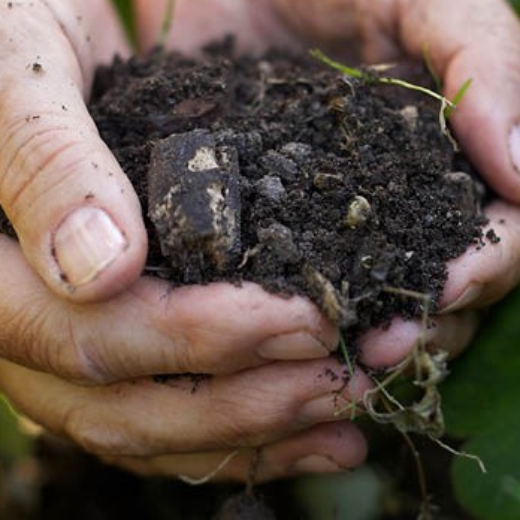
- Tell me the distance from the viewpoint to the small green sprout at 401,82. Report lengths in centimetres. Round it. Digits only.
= 40
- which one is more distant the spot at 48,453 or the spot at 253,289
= spot at 48,453
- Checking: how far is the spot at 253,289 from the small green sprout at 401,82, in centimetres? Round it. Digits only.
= 7
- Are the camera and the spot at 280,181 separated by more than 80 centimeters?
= no
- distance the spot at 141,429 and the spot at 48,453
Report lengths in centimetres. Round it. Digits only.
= 16
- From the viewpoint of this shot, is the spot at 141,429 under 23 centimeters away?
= no
